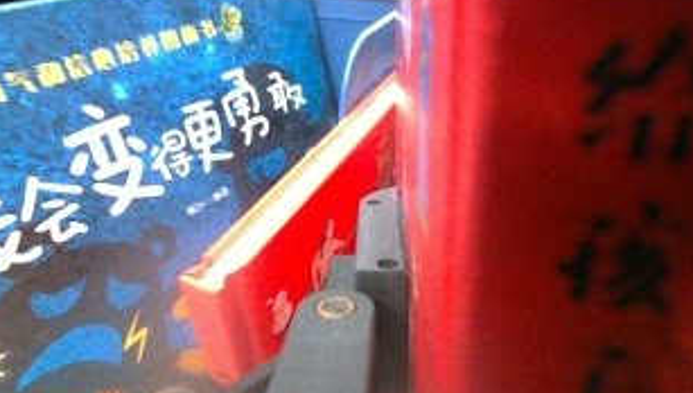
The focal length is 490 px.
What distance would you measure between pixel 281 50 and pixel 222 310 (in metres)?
0.173

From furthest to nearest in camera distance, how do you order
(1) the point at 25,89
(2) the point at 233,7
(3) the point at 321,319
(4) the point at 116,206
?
1. (2) the point at 233,7
2. (4) the point at 116,206
3. (1) the point at 25,89
4. (3) the point at 321,319

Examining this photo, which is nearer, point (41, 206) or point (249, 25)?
point (41, 206)

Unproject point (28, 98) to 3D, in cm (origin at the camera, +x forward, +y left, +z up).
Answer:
(16.6, 10.3, 3.2)

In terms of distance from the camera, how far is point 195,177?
0.216 metres

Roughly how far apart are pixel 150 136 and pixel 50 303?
0.228 ft

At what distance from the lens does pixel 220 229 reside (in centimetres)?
22.9

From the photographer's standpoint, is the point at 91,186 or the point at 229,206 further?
the point at 229,206

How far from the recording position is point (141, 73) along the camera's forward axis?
0.631 feet

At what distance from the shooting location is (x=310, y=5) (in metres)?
0.256

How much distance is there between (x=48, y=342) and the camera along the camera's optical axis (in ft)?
0.586

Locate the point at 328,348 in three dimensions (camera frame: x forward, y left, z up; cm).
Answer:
(7.0, 0.2, -2.2)

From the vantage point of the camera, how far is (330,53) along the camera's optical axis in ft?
0.878

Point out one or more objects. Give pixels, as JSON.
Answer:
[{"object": "red book", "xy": [628, 202]}]

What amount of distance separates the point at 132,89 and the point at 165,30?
28mm

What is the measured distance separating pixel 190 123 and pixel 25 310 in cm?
9.1

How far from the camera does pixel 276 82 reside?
0.803 ft

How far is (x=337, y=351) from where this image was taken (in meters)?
0.069
